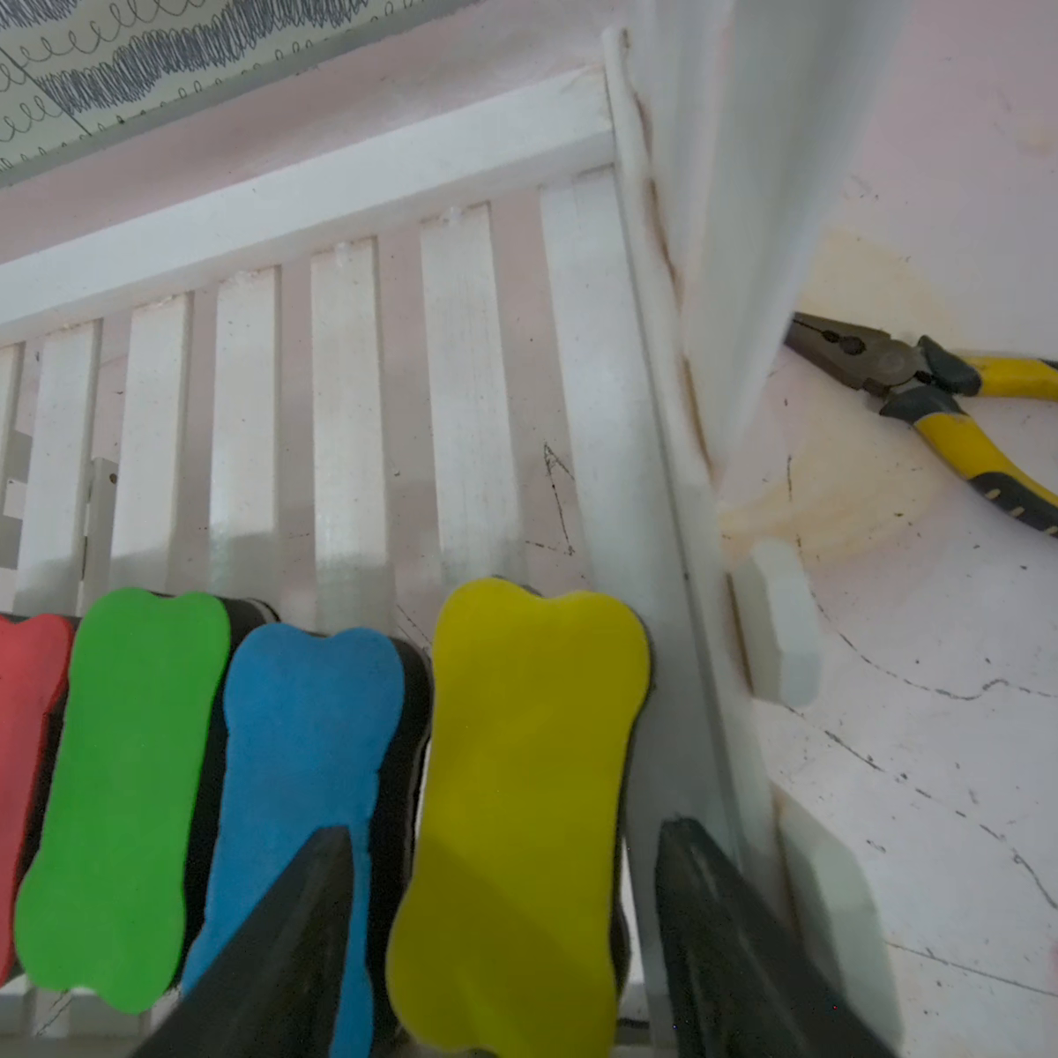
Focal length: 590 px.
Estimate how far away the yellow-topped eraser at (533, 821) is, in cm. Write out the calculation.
Actual span ≈ 3.3 cm
Opposite edges: (423, 811), (617, 830)
Span in the image = √((617 - 423)² + (830 - 811)²) = 195 px
Depth = focal length · actual span / span in the image = 590 · 3.3 / 195 = 10.0 cm
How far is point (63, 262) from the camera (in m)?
0.175
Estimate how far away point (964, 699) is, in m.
0.213
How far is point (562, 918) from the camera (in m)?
0.094
